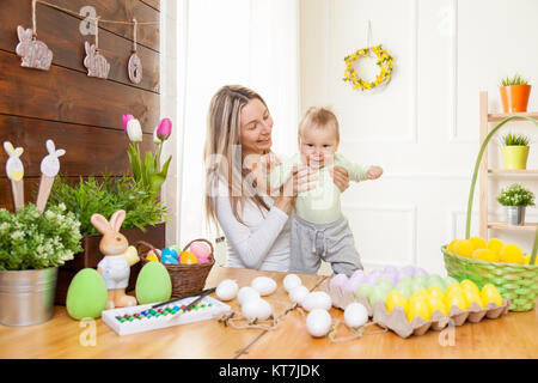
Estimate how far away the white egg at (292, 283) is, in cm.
118.7
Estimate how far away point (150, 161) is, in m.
1.37
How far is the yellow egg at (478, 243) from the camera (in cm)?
116.4
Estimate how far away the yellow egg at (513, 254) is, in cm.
104.9
